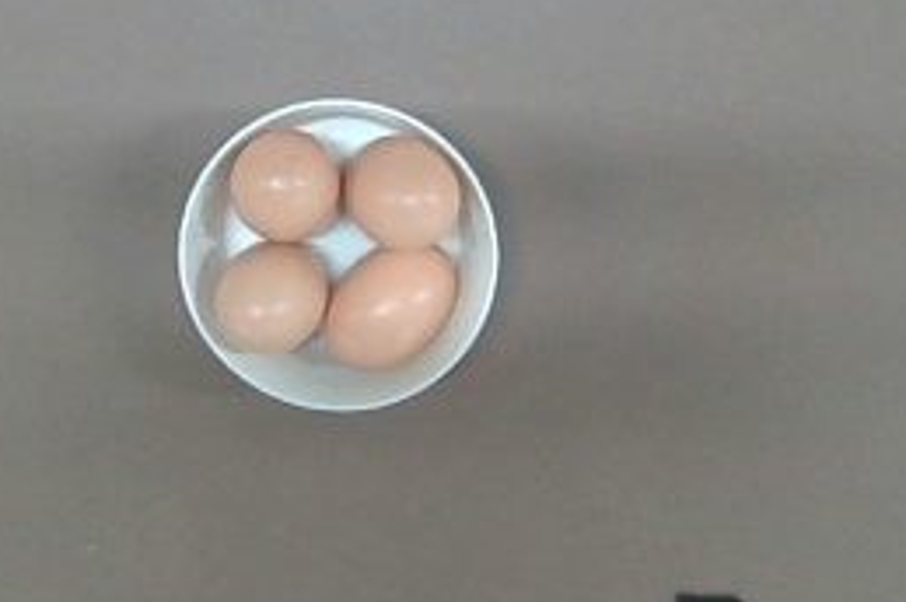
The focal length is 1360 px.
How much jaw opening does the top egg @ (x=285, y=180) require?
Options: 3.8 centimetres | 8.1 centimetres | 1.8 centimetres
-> 3.8 centimetres
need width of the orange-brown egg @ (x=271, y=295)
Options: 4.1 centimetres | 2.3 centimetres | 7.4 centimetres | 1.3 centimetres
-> 4.1 centimetres
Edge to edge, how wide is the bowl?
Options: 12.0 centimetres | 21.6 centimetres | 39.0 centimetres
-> 12.0 centimetres
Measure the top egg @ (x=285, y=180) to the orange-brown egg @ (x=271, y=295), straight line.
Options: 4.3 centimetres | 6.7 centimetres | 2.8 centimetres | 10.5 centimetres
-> 4.3 centimetres
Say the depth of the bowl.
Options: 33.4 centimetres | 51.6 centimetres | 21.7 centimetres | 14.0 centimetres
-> 51.6 centimetres
